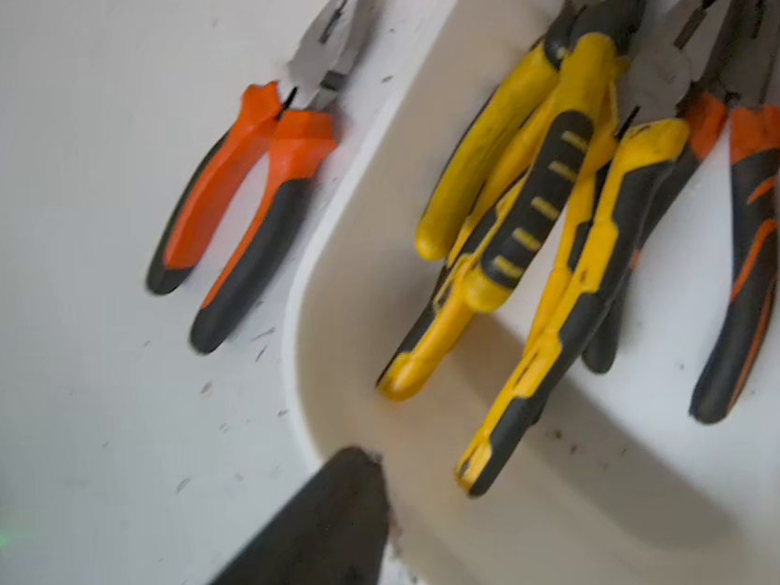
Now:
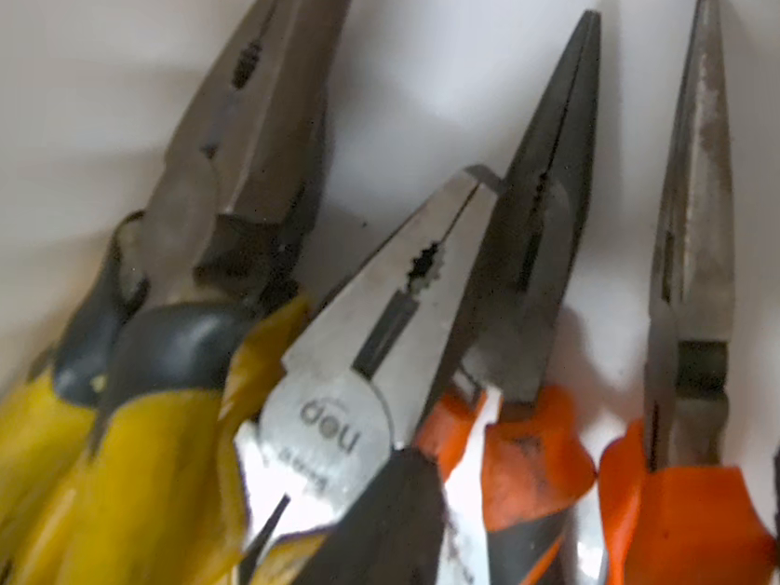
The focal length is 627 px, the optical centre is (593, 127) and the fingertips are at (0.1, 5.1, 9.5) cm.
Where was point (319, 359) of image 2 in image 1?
[657, 40]
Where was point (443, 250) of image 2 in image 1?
out of view
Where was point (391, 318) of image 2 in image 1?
[692, 21]
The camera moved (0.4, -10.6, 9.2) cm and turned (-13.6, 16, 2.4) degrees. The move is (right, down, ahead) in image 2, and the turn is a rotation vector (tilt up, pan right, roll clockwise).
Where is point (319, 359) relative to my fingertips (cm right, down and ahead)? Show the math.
Match in image 1: (657, 40)
Lens distortion: small
Corrected for the turn = (657, 40) rotated by (13.6, -16, -2.4) degrees = (471, -122)
Shift in y = -122 - 359 = -481 px
Pixels from centre = -122 - 127 = -249 px
Depth = (focal length · move down - pixels from centre · move ahead) / shift = (627 · (-10.6) - (-249) · 9.2) / (-481) = (-6646.2 - (-2290.8)) / (-481) = -4355.4 / (-481) = 9.1 cm
Right of the camera ≈ -4.0 cm
Down from the camera ≈ 3.1 cm
Offset = (right, down, depth) - fingertips = (-4.0, 3.1, 9.1) - (0.1, 5.1, 9.5) = (-4.1, -2.0, -0.4) cm
Between the fingers? no
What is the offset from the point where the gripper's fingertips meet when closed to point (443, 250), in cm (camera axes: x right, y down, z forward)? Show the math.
Match in image 1: out of view, so can't triangulate
Depth ≈ 10.3 cm
Right of the camera = (x - centre x) · depth / focal length = (443 - 593) · 10.3 / 627 = -2.5 cm
Down from the camera = (y - centre y) · depth / focal length = (250 - 127) · 10.3 / 627 = 2.0 cm
Offset = (right, down, depth) - fingertips = (-2.5, 2.0, 10.3) - (0.1, 5.1, 9.5) = (-2.6, -3.1, 0.8) cm
Between the fingers? no
